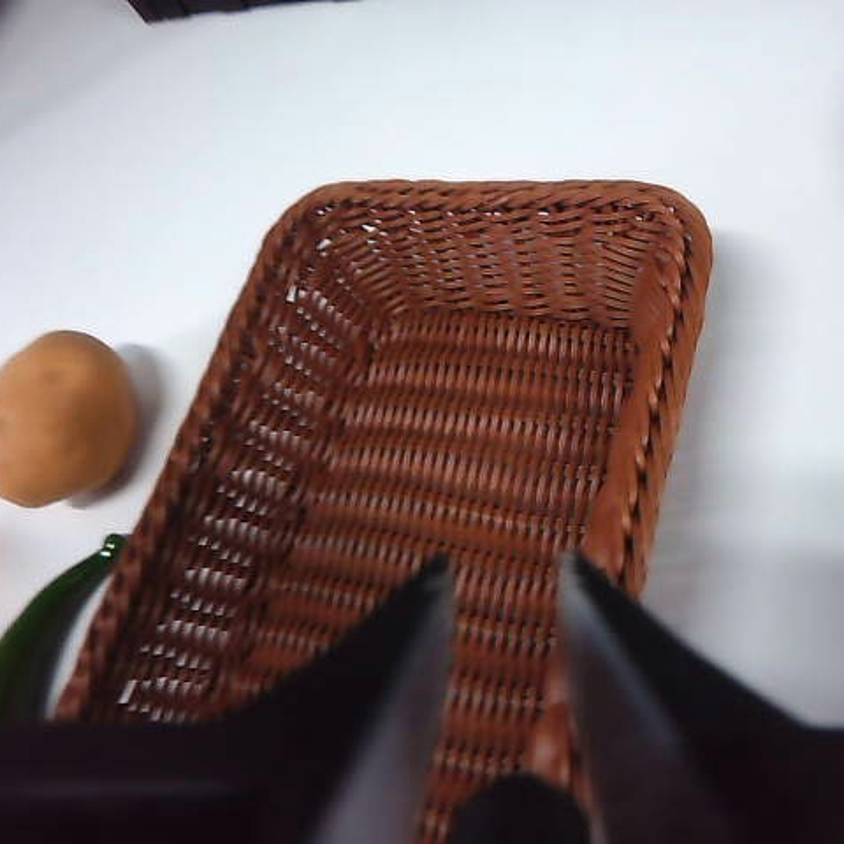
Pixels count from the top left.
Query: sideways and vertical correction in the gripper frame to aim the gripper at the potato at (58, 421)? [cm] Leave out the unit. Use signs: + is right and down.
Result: (-20.9, 6.2)
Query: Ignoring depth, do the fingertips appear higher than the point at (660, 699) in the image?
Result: yes
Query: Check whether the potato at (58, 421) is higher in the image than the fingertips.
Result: yes
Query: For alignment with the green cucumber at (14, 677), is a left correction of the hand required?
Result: yes
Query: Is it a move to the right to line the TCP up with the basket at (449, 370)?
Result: no
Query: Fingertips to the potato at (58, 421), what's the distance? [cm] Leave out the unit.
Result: 32.4
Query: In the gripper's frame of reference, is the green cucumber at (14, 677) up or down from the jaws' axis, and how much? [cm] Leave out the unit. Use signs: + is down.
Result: 17.1
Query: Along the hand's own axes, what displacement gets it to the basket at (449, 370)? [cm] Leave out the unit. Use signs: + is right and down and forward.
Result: (-2.8, 4.0, 24.8)
